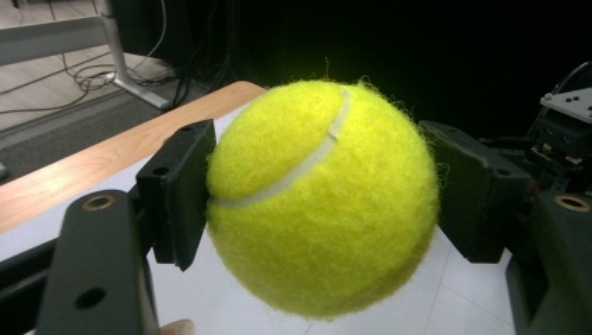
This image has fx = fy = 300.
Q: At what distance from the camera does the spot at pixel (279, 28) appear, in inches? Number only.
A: 57
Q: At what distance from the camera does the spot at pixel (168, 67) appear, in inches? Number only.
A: 84
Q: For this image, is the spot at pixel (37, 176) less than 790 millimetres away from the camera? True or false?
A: true
